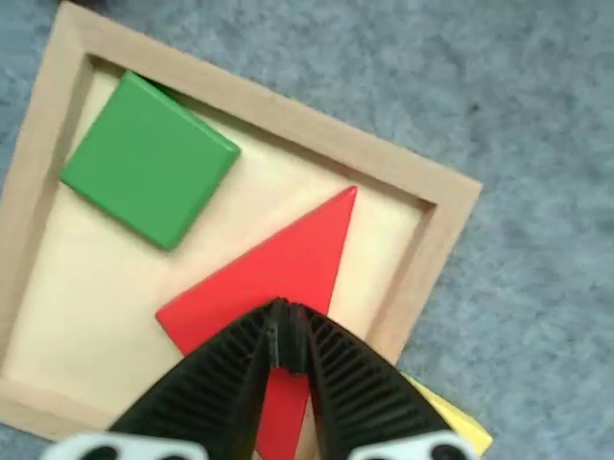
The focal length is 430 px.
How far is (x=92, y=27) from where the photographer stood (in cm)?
11.2

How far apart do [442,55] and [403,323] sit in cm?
7.8

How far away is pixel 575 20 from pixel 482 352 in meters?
0.101

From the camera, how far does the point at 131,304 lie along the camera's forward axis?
13.0 cm

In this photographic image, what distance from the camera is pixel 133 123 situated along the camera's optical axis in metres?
0.114

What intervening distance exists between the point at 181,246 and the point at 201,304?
1.8cm

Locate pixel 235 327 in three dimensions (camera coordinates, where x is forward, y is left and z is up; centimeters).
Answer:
(10.7, 2.0, -2.4)

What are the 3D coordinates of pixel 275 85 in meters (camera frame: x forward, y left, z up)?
(0.124, 0.012, 0.041)

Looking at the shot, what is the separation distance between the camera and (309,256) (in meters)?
0.122

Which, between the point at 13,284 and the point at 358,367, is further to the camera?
the point at 13,284

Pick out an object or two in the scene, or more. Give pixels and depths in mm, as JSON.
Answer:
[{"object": "square wooden tray", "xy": [289, 117], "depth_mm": 116}]

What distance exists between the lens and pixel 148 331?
13.2 cm

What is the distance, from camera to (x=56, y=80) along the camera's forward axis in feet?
0.375

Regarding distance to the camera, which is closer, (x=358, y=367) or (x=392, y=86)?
(x=358, y=367)

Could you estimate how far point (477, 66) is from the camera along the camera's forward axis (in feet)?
0.405

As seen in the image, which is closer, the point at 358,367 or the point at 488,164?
the point at 358,367

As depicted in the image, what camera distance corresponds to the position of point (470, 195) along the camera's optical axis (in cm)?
12.1

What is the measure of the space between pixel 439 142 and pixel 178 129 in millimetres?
73
